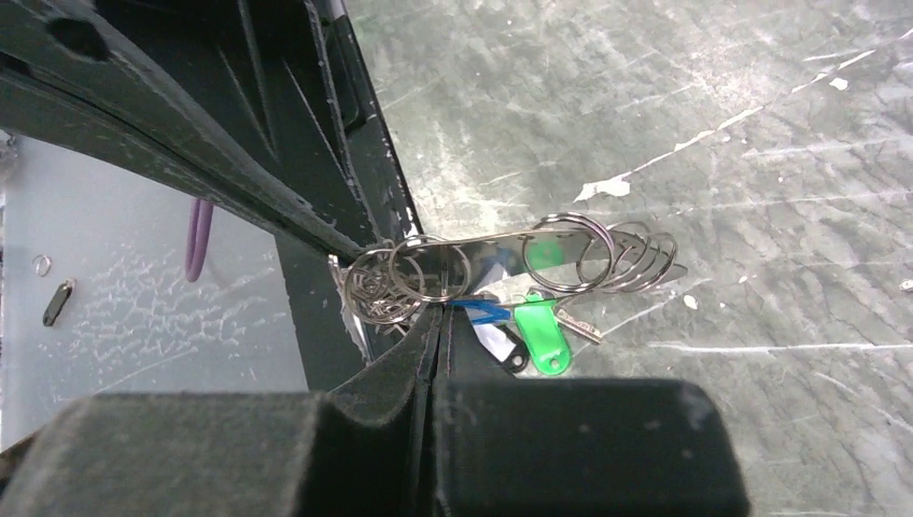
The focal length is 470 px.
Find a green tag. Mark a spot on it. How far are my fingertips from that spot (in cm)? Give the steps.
Where the fingertips would meet: pixel (446, 315), depth ≈ 14.9 cm
Green tag: pixel (534, 315), depth ≈ 27.9 cm
Ahead = object depth - fingertip depth = 27.9 - 14.9 = 13.0 cm
Right of the fingertips ≈ 4.7 cm
Down from the fingertips ≈ 1.6 cm
Total distance = sqrt(ahead^2 + right^2 + down^2) = sqrt(13.0^2 + 4.7^2 + 1.6^2) = 13.9 cm
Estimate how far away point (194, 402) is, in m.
0.03
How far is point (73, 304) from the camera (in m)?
0.47
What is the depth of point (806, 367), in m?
0.23
